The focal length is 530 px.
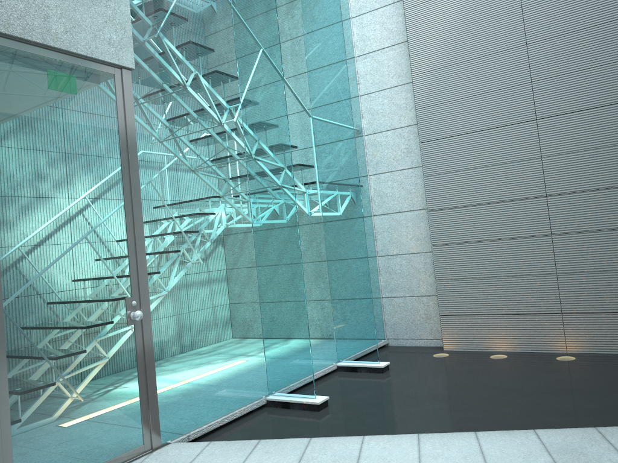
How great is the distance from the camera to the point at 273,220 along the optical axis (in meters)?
3.60

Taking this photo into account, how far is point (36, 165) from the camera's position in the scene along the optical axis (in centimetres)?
245

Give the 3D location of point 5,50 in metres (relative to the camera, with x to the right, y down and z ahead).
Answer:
(-1.36, -0.73, 2.39)

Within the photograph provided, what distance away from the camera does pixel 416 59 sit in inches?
191

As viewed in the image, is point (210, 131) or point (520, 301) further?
point (520, 301)

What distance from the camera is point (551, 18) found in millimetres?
4246

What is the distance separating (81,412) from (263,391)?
1358mm

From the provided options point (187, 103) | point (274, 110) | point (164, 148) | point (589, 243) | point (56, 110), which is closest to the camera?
point (56, 110)

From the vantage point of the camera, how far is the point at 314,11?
14.9 feet

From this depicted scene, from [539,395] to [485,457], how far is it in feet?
3.74

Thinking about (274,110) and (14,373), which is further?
(274,110)

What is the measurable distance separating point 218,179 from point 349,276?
147 centimetres

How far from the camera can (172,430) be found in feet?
9.54

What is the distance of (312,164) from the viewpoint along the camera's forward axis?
4458 millimetres

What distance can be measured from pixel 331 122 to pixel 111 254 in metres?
2.30

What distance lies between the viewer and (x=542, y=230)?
428 centimetres

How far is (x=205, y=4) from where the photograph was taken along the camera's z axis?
3564 millimetres

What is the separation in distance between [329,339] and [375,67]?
268 cm

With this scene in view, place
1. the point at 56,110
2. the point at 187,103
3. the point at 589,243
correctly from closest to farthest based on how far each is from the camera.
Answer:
the point at 56,110 < the point at 187,103 < the point at 589,243

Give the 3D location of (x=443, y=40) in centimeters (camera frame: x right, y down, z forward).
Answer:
(119, -152, 471)

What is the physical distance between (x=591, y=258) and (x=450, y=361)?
1.34 m

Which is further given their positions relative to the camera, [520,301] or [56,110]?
[520,301]

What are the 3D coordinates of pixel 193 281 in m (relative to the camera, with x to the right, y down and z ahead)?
(-0.69, 0.41, 3.17)
